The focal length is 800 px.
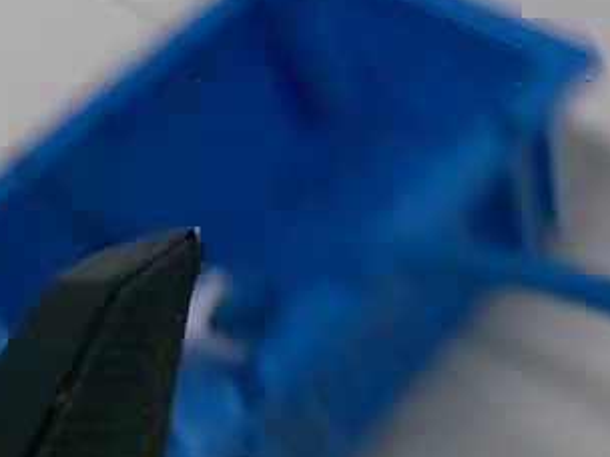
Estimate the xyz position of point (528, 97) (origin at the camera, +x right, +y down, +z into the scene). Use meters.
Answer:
(0.056, -0.033, 0.192)

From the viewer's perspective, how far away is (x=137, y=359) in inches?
3.12

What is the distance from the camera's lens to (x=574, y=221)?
0.247 meters

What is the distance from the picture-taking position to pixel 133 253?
9.3 cm

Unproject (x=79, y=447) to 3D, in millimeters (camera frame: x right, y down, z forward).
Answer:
(-18, 18, 68)

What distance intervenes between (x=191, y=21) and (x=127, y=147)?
0.142 ft

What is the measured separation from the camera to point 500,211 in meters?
0.204

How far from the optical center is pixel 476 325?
242 mm

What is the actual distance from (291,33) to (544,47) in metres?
0.090

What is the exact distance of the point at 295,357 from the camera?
0.174 m

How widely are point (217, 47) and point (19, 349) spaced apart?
187 mm

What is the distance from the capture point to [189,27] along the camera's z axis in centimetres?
24.3

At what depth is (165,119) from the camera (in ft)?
0.818

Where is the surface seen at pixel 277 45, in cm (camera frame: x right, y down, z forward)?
(-0.9, -6.0, 25.7)

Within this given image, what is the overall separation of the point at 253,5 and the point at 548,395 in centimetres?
14.7

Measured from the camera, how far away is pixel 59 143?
0.774 ft
